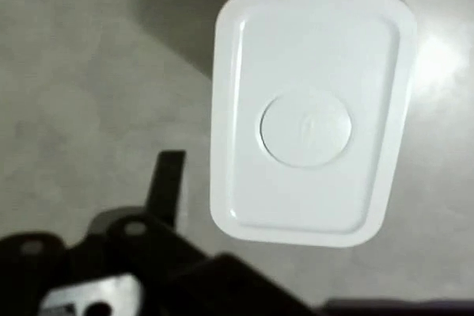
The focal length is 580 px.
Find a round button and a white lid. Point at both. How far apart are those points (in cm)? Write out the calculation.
Round button: pixel (305, 121), depth ≈ 31.9 cm
White lid: pixel (315, 43), depth ≈ 29.8 cm
Difference in the image plane ≈ 4.0 cm
Depth difference = 31.9 − 29.8 = 2.1 cm
Distance = √(difference in the image plane² + depth difference²) = √(4.0² + 2.1²) = 4.5 cm
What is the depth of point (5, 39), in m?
0.488
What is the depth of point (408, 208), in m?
0.540
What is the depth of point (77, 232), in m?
0.581
